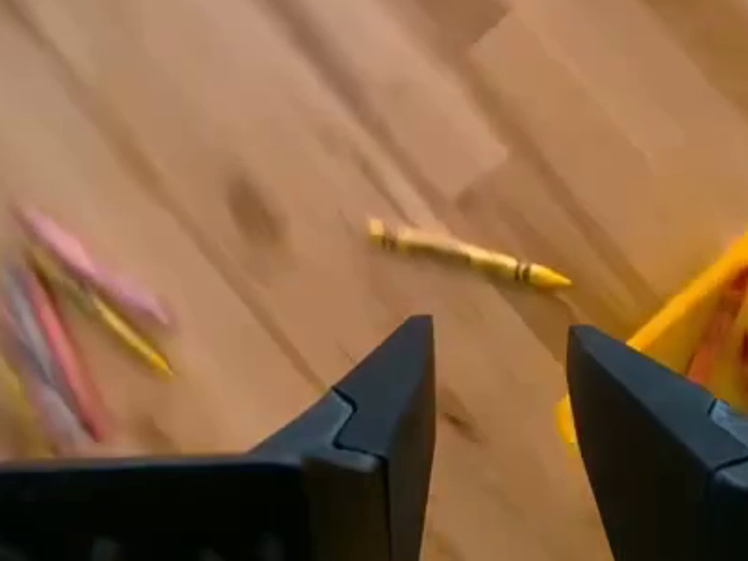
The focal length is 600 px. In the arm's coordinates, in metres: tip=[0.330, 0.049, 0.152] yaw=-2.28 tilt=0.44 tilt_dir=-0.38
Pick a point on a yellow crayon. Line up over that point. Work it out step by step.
Yellow crayon: pixel (400, 239)
Where the gripper would land: (538, 305)
Error right in the picture ≈ -0.062 m
Error up in the picture ≈ 0.029 m
Picture right, in the arm's axes = (cos(yaw), sin(yaw)) = (cos(-2.28), sin(-2.28)) = (-0.651, -0.759)
Picture up, in the arm's axes = (-sin(yaw), cos(yaw)) = (0.759, -0.651)
Move = error right × picture right + error up × picture up = -0.062 × (-0.651, -0.759) + 0.029 × (0.759, -0.651) = (0.062, 0.028) m
New position = tip + move = (0.330, 0.049) + (0.062, 0.028) = (0.392, 0.077) m
Distance to move = √(0.062² + 0.028²) = 0.068 m
Lined up to begin with (within 0.02 m)? 0.068 ≥ 0.02, so no
